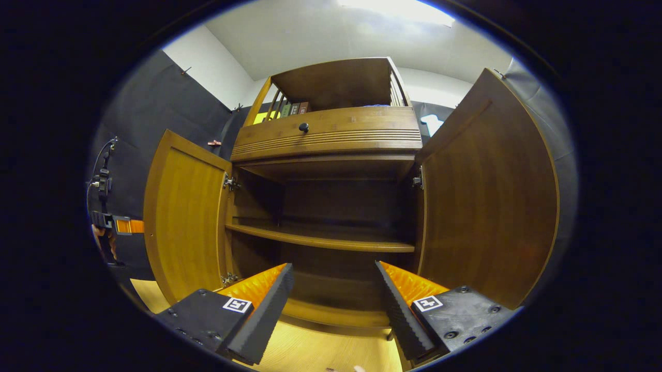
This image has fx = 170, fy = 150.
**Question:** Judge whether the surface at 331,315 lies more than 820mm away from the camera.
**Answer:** Nope

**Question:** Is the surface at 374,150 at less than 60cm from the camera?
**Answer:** Yep

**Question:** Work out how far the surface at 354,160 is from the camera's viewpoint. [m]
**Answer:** I'd estimate 0.390m.

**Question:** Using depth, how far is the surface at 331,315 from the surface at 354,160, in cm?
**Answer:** I'd say 51.9cm.

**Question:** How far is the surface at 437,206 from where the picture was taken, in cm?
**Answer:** Looks like 23.2cm.

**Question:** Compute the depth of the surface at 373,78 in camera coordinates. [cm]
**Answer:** The camera is 58.4cm from the surface at 373,78.

